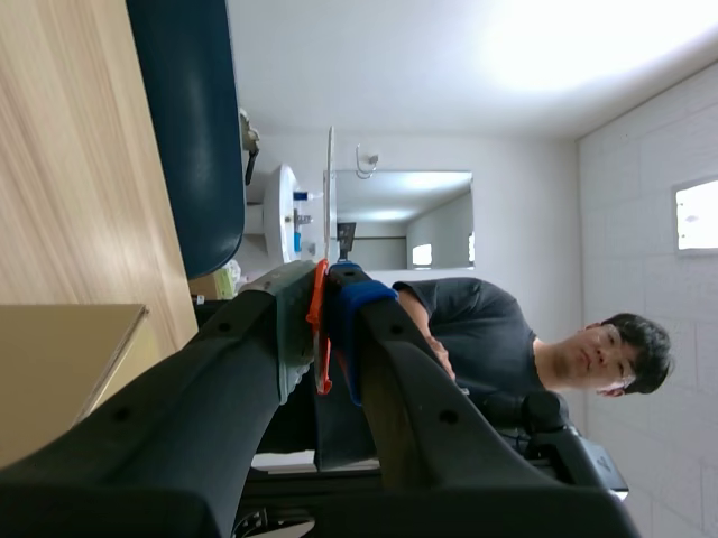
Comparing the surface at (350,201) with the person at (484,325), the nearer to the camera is the person at (484,325).
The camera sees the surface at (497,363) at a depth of 1.11m.
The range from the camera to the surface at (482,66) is 1.85m.
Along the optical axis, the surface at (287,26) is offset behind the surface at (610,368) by 0.56m.
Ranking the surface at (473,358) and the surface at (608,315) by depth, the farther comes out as the surface at (608,315).
